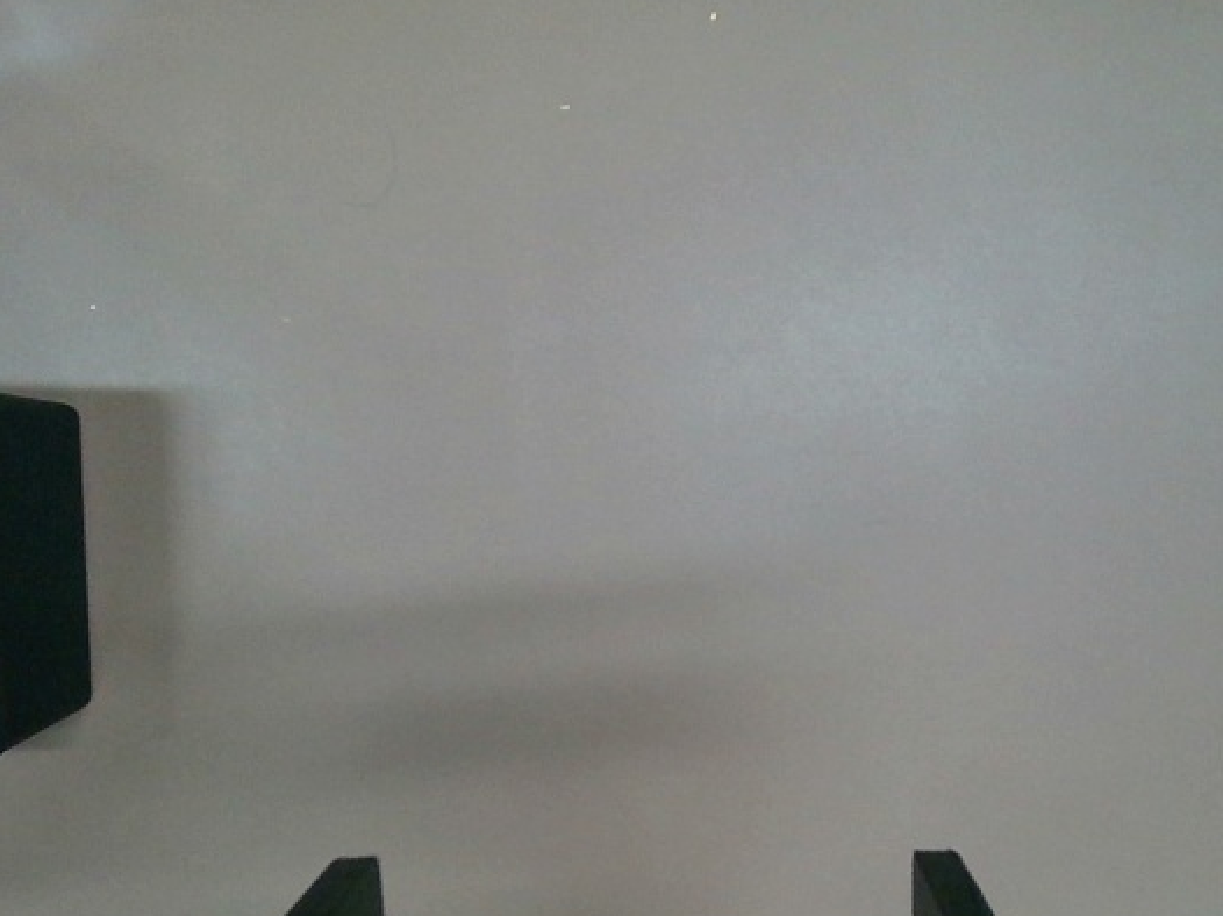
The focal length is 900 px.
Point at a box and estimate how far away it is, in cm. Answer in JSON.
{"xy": [22, 575], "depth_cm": 57.4}
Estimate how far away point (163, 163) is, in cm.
61.4
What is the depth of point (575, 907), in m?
0.662
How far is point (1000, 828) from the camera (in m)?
0.639
